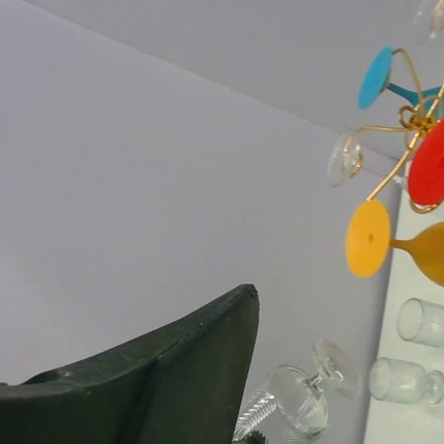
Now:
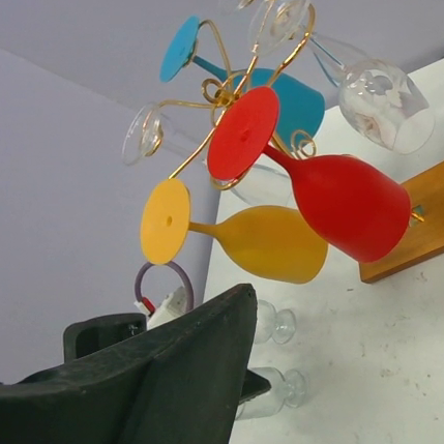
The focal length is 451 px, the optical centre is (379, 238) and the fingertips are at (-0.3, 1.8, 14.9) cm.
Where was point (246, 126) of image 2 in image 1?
out of view
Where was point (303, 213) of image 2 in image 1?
out of view
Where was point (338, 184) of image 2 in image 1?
out of view
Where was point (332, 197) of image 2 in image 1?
out of view
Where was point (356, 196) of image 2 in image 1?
out of view
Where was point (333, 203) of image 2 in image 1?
out of view
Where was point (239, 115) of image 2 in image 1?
[436, 142]
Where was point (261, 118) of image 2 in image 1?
out of view
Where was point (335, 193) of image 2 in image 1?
out of view
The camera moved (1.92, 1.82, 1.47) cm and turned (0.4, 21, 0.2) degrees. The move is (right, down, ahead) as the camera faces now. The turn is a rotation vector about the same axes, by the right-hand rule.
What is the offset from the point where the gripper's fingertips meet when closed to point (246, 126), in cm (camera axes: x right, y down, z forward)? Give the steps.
Same point in image 1: out of view, so can't triangulate
Depth by eye ~ 32.3 cm
Right of the camera = (x - centre x) * depth / focal length = (246 - 379) * 32.3 / 451 = -9.5 cm
Down from the camera = (y - centre y) * depth / focal length = (126 - 238) * 32.3 / 451 = -8.0 cm
From the fingertips = (right, down, depth) - fingertips = (-9.5, -8.0, 32.3) - (-0.3, 1.8, 14.9) = (-9.2, -9.8, 17.4) cm
Would the fingertips close on that exact spot? no
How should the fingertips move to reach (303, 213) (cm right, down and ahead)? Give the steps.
Same point in image 1: out of view, so can't triangulate
Depth by eye ~ 38.4 cm
Right of the camera = (x - centre x) * depth / focal length = (303 - 379) * 38.4 / 451 = -6.5 cm
Down from the camera = (y - centre y) * depth / focal length = (213 - 238) * 38.4 / 451 = -2.1 cm
From the fingertips = (right, down, depth) - fingertips = (-6.5, -2.1, 38.4) - (-0.3, 1.8, 14.9) = (-6.2, -3.9, 23.5) cm
Would the fingertips close on that exact spot? no
